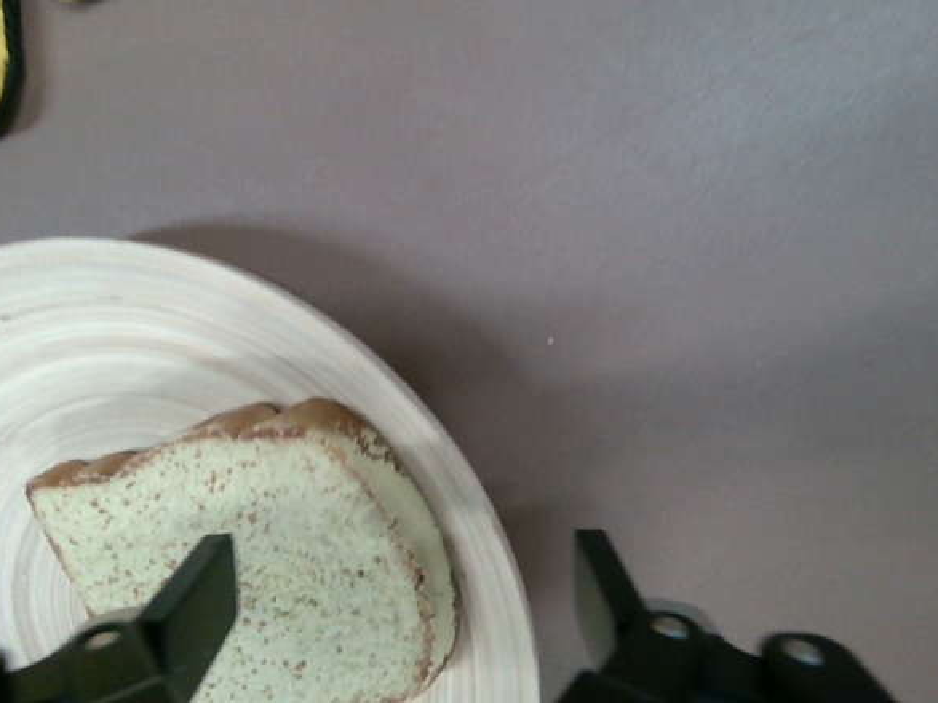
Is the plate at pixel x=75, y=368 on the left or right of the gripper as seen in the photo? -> Left.
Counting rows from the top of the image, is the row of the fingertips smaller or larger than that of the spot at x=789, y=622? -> Smaller.
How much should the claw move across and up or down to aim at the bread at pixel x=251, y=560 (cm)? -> Left: 5.0 centimeters; down: 1.8 centimeters.
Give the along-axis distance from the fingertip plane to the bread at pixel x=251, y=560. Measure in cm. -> 2.7 centimeters.
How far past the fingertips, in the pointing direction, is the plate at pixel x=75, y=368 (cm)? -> 5.5 centimeters.
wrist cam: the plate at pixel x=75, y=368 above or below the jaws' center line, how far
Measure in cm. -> Up: 3.8 centimeters.
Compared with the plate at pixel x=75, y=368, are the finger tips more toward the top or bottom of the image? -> Bottom.
